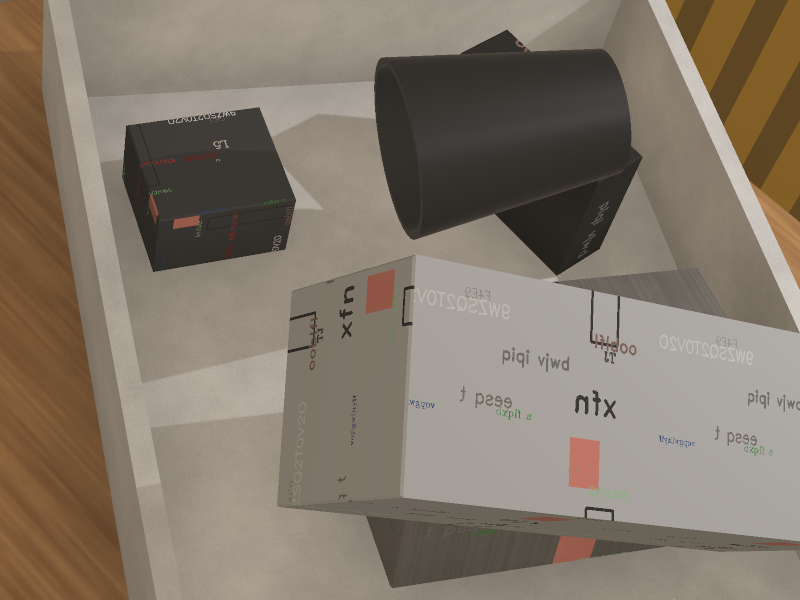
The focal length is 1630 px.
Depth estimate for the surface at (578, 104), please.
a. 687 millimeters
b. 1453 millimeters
a
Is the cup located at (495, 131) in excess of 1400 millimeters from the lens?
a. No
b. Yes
a
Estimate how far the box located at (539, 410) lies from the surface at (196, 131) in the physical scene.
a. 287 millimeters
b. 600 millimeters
a
